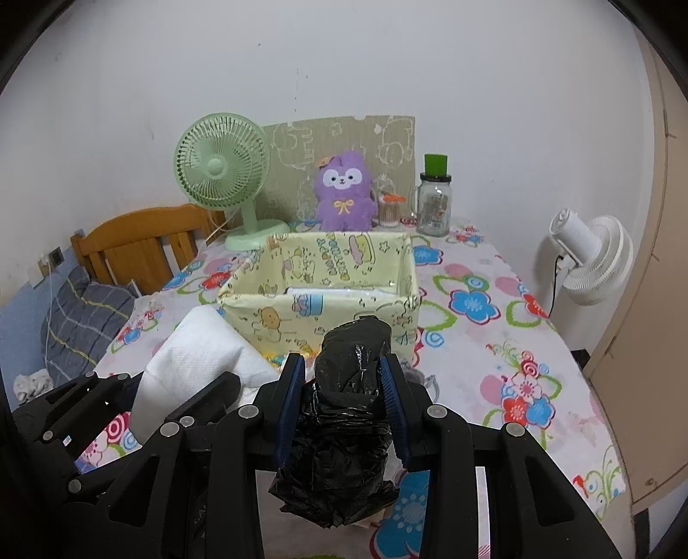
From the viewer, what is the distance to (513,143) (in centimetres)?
52.9

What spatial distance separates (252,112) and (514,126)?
0.72 meters

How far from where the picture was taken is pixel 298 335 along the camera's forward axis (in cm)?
25.2

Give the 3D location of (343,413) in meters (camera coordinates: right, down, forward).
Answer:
(0.001, 0.048, 0.101)

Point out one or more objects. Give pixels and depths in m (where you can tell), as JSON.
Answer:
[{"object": "white packet", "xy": [340, 293]}, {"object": "box", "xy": [318, 301], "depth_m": 0.227}, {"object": "white fan", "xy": [594, 254]}, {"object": "crumpled black plastic bag", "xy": [344, 413], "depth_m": 0.101}]

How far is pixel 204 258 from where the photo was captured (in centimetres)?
57.5

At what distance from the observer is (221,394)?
0.12 metres

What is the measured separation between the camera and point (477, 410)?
219 mm

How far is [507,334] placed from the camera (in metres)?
0.30

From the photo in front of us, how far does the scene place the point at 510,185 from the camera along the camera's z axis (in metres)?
0.60

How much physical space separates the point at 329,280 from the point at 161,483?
1.147 ft

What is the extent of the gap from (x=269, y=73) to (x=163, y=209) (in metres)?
0.53

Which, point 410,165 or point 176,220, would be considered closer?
point 410,165

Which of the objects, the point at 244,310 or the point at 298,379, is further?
the point at 244,310

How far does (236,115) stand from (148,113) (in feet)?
1.64

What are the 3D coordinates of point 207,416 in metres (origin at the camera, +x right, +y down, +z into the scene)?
(-0.062, 0.056, 0.102)

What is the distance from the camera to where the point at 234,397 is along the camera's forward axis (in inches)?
4.89
